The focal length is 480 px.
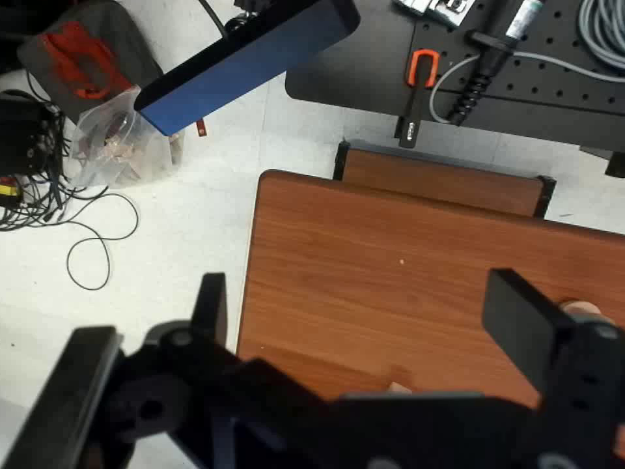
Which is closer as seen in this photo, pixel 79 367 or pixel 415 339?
pixel 79 367

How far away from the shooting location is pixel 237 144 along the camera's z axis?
140.1 cm

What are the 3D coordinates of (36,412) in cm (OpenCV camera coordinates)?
(-5.1, 3.3, 8.6)

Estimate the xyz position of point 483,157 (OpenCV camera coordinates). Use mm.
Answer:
(460, -209, 1334)

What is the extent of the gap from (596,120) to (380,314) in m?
0.337

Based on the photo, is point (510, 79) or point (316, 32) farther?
point (510, 79)

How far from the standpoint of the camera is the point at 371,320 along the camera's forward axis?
24.91 inches

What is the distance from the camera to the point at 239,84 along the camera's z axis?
342 millimetres

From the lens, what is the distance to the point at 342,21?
320 millimetres

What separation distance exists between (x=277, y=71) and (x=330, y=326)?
39.3 centimetres

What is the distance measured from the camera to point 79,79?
1.213 meters

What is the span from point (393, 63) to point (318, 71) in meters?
0.090

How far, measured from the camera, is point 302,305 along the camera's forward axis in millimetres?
643

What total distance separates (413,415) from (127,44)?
134.5 centimetres

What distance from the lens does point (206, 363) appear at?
4.06 inches

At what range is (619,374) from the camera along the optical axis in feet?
0.326

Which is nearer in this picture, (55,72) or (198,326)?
(198,326)
